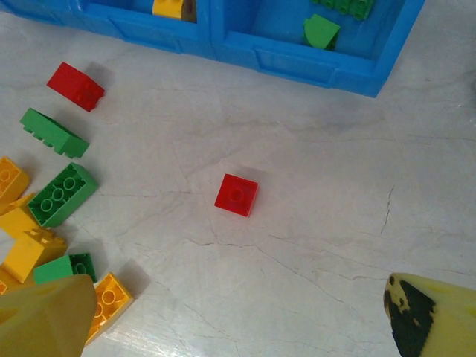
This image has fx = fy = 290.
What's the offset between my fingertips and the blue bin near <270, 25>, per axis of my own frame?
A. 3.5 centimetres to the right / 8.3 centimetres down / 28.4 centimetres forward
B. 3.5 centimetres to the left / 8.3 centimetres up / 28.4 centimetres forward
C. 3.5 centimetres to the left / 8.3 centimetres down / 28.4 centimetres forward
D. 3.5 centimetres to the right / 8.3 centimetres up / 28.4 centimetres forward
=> D
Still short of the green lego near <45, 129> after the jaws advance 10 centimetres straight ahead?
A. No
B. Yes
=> B
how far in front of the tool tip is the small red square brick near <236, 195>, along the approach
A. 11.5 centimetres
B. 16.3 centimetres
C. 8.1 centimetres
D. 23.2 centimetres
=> B
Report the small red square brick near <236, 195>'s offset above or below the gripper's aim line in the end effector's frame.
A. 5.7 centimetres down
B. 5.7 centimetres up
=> A
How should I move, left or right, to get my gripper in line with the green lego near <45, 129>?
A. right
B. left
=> B
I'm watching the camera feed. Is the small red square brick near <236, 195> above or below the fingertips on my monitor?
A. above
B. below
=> A
